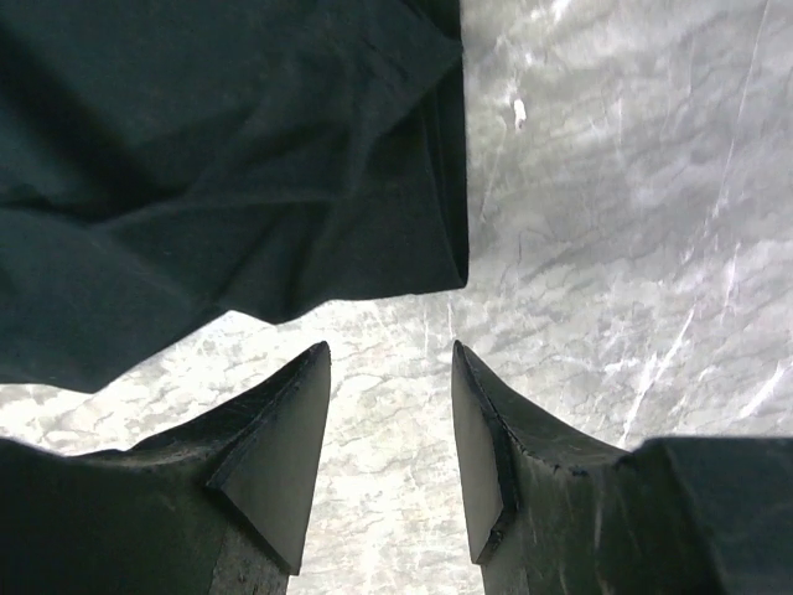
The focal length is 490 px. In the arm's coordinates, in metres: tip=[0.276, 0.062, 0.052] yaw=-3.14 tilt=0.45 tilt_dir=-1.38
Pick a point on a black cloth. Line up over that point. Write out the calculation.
Black cloth: pixel (211, 158)
Going straight down, the gripper lands at: (404, 296)
Error right in the picture ≈ -0.067 m
Error up in the picture ≈ 0.051 m
Picture right, in the arm's axes = (cos(yaw), sin(yaw)) = (cos(-3.14), sin(-3.14)) = (-1.000, -0.002)
Picture up, in the arm's axes = (-sin(yaw), cos(yaw)) = (0.002, -1.000)
Move = error right × picture right + error up × picture up = -0.067 × (-1.000, -0.002) + 0.051 × (0.002, -1.000) = (0.067, -0.051) m
Goal = tip + move = (0.276, 0.062) + (0.067, -0.051) = (0.343, 0.011) m
Length of the move = √(0.067² + (-0.051)²) = 0.084 m
Already lined up (within 0.02 m)? 0.084 ≥ 0.02, so no
